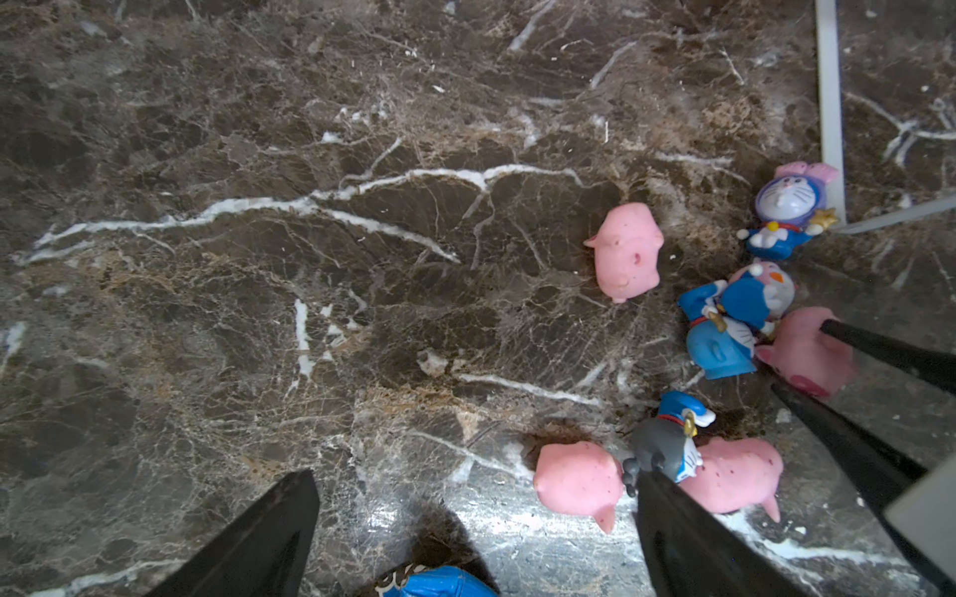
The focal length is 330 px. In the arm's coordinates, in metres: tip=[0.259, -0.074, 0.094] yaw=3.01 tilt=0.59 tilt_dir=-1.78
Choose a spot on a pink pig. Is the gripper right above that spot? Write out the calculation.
Pink pig: pixel (625, 243)
Where the gripper would land: (466, 418)
Offset right in the image ≈ 0.079 m
Offset up in the image ≈ 0.084 m
Image right, in the arm's axes = (cos(yaw), sin(yaw)) = (cos(3.01), sin(3.01)) = (-0.991, 0.131)
Image up, in the arm's axes = (-sin(yaw), cos(yaw)) = (-0.131, -0.991)
Move = offset right * image right + offset up * image up = 0.079 * (-0.991, 0.131) + 0.084 * (-0.131, -0.991) = (-0.089, -0.073) m
New position = tip + move = (0.259, -0.074) + (-0.089, -0.073) = (0.170, -0.147) m
Length of the move = sqrt((-0.089)^2 + (-0.073)^2) = 0.115 m
Lined up (within 0.02 m)? 0.115 >= 0.02, so no
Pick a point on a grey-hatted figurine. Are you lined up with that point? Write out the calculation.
Grey-hatted figurine: pixel (662, 436)
Where the gripper would land: (466, 418)
Offset right in the image ≈ 0.093 m
Offset up in the image ≈ -0.004 m
Image right, in the arm's axes = (cos(yaw), sin(yaw)) = (cos(3.01), sin(3.01)) = (-0.991, 0.131)
Image up, in the arm's axes = (-sin(yaw), cos(yaw)) = (-0.131, -0.991)
Move = offset right * image right + offset up * image up = 0.093 * (-0.991, 0.131) + (-0.004) * (-0.131, -0.991) = (-0.092, 0.016) m
New position = tip + move = (0.259, -0.074) + (-0.092, 0.016) = (0.167, -0.058) m
Length of the move = sqrt((-0.092)^2 + 0.016^2) = 0.093 m
Lined up (within 0.02 m)? 0.093 >= 0.02, so no
